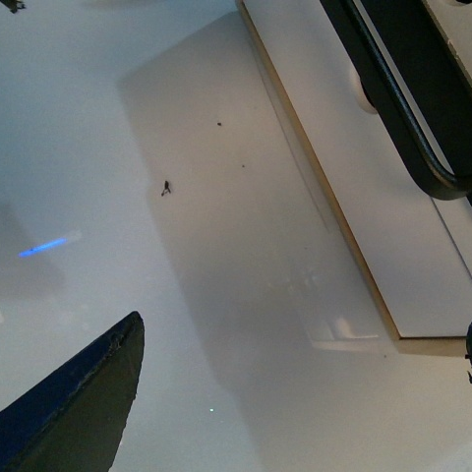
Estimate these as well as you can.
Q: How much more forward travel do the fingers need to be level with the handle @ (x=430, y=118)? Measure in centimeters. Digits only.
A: 10.0
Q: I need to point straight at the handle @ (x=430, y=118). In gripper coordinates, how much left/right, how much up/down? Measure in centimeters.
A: right: 6.1, up: 3.0
